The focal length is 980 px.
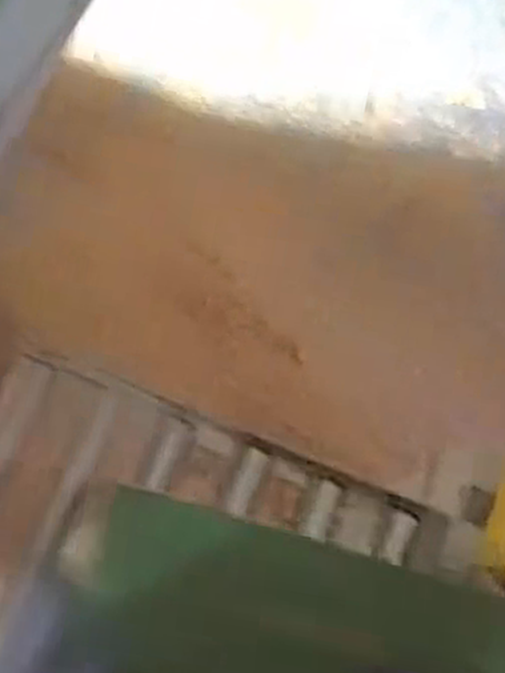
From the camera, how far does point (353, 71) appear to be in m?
1.624

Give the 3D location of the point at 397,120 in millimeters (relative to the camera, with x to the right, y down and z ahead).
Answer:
(224, -334, 1500)

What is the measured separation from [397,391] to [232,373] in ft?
0.770

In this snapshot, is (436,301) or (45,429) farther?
(436,301)

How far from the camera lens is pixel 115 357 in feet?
4.507

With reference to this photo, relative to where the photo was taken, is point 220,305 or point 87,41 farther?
point 87,41

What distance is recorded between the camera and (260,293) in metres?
1.356

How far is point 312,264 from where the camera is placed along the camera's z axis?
1.370 metres

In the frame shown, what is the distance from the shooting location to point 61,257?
1.366 m

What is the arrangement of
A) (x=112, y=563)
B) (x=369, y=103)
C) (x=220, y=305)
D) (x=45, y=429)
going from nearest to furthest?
1. (x=112, y=563)
2. (x=45, y=429)
3. (x=220, y=305)
4. (x=369, y=103)

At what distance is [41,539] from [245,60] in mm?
1189

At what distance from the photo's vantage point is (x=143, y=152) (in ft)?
4.314

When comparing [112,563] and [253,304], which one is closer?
[112,563]

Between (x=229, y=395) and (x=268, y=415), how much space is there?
0.196 ft

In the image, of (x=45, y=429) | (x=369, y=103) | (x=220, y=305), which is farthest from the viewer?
(x=369, y=103)

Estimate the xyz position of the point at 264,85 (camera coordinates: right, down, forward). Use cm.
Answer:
(2.1, -44.0, 168.8)

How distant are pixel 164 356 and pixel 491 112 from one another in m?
0.712

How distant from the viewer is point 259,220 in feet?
4.418

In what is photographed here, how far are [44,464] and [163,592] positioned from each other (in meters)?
0.143

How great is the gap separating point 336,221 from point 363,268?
0.076 meters

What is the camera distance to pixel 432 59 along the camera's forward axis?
1581 millimetres

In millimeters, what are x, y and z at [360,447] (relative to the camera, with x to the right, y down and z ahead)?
(147, 149, 1385)

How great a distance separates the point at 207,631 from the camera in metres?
0.580
